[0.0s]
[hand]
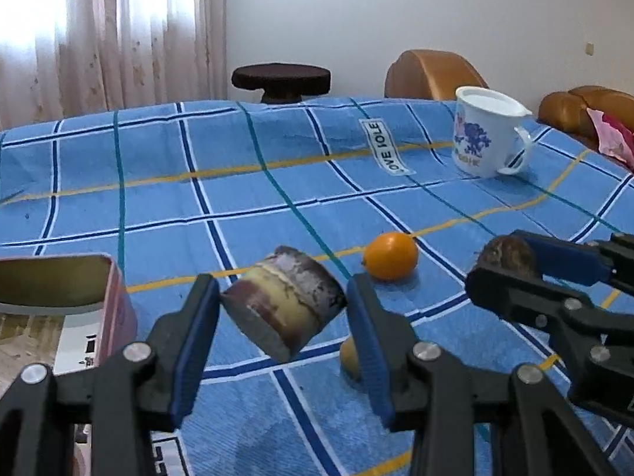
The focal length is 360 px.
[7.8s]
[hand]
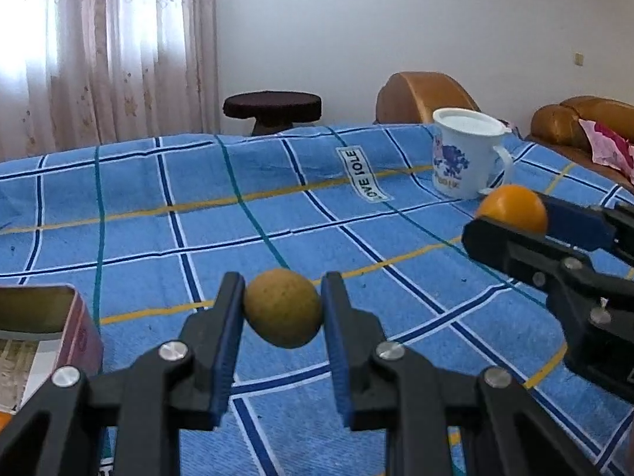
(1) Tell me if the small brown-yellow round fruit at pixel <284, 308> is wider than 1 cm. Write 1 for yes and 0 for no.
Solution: 1
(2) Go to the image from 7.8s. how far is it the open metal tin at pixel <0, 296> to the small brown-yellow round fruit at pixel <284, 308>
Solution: Going straight from the open metal tin at pixel <0, 296> to the small brown-yellow round fruit at pixel <284, 308> covers 20.6 cm.
